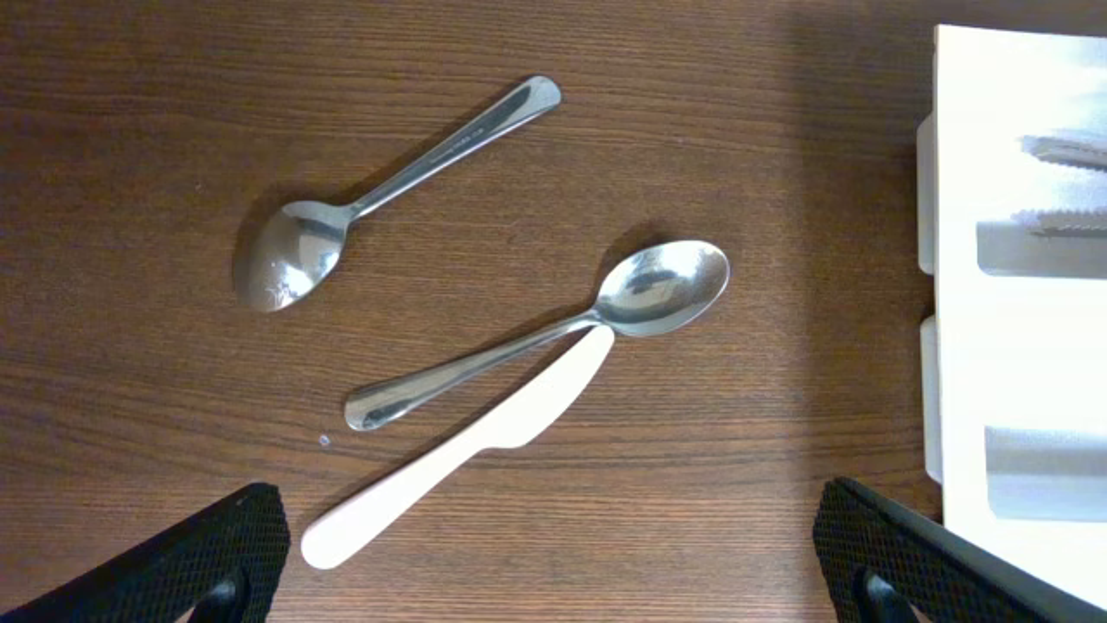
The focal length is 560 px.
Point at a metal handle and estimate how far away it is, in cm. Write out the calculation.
Pixel: (531, 97)
Opposite edges: (376, 187), (555, 85)
Size in pixels = sqrt((555 - 376)^2 + (187 - 85)^2) = 206 px
Physical size: about 10.5 cm
Depth = focal length * physical size / size in pixels = 560 * 10.5 / 206 = 28.5 cm
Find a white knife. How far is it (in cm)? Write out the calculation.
Pixel: (351, 525)
Opposite edges: (307, 560), (606, 354)
Size in pixels = sqrt((606 - 307)^2 + (560 - 354)^2) = 363 px
Physical size: about 16.8 cm
Depth = focal length * physical size / size in pixels = 560 * 16.8 / 363 = 25.9 cm
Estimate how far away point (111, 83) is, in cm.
27.8
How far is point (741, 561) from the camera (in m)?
0.269
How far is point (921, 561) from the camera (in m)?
0.070
